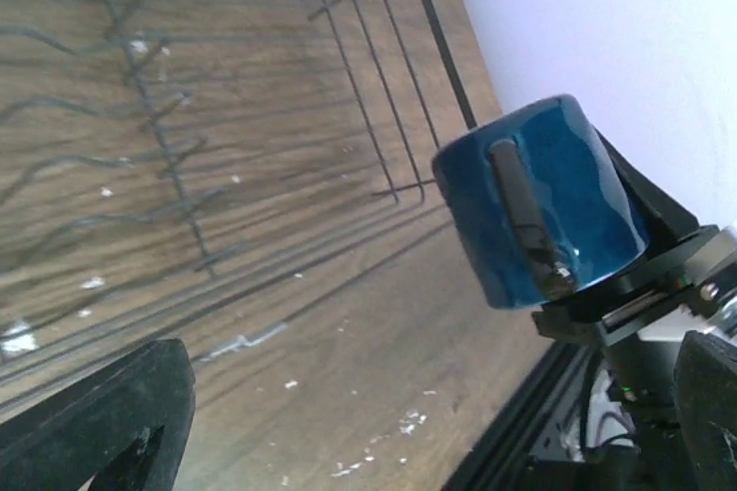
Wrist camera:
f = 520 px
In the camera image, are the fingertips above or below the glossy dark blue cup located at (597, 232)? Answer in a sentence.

The fingertips appear below the glossy dark blue cup located at (597, 232) in the camera image.

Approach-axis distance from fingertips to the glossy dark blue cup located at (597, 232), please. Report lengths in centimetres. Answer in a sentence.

Projected onto the approach axis, the distance from the fingertips to the glossy dark blue cup located at (597, 232) comes to 12.7cm.

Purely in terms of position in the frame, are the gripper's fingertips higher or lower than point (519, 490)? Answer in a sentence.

The gripper's fingertips are higher in the frame.

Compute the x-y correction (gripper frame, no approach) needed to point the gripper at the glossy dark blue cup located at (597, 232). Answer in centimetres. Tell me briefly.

Move 7.4cm to the right and 4.7cm down.

